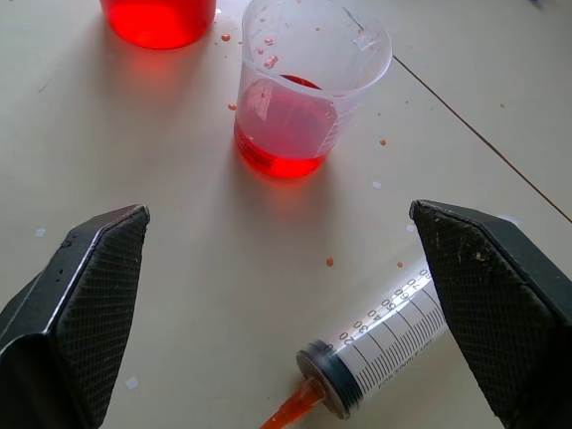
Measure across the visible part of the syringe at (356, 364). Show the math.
True span ≈ 3.1 cm
Edges: (338, 338), (376, 392)
Span in pixels = √((376 − 338)² + (392 − 338)²) = 66 px
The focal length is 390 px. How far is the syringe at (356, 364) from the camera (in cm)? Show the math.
Depth = focal length × true span / span in pixels = 390 × 3.1 / 66 = 18.3 cm
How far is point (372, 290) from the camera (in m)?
0.233
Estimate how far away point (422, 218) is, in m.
0.096
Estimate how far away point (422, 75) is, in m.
0.323
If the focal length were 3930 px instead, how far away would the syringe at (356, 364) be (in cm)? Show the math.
Depth = focal length × true span / span in pixels = 3930 × 3.1 / 66 = 184.6 cm
